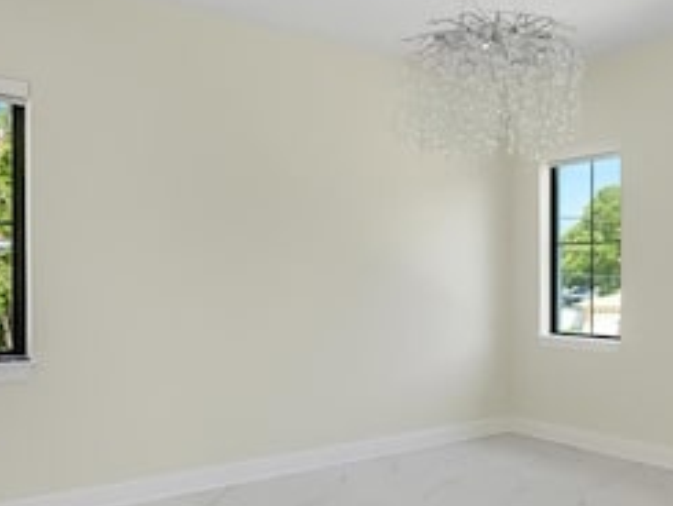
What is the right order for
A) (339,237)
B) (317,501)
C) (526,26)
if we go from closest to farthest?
(526,26) < (317,501) < (339,237)

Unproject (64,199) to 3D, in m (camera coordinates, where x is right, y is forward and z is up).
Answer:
(-1.34, 4.48, 0.27)

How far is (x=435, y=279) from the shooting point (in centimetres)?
557

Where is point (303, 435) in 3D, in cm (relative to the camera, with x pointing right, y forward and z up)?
(-17, 509, -119)

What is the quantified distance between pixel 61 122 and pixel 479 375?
3210 millimetres

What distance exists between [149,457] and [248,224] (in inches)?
57.4

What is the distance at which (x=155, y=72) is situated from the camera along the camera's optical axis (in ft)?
15.5

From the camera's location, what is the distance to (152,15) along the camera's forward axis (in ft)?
15.4

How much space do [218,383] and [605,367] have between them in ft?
8.36

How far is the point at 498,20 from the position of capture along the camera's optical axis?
301 cm

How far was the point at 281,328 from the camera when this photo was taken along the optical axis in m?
5.06

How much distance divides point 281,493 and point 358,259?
1616mm

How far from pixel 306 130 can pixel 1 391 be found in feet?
7.31

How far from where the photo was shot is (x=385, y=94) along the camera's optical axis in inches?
212

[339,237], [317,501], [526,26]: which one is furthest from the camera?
[339,237]

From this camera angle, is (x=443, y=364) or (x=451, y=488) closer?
(x=451, y=488)

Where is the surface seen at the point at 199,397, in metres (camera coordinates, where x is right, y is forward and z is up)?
(-0.75, 4.80, -0.86)

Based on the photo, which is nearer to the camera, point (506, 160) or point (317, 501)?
point (317, 501)

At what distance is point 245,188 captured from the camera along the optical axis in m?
4.95

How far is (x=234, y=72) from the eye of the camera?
4925mm

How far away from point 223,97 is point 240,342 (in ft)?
4.84

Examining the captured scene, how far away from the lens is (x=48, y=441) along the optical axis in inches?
173
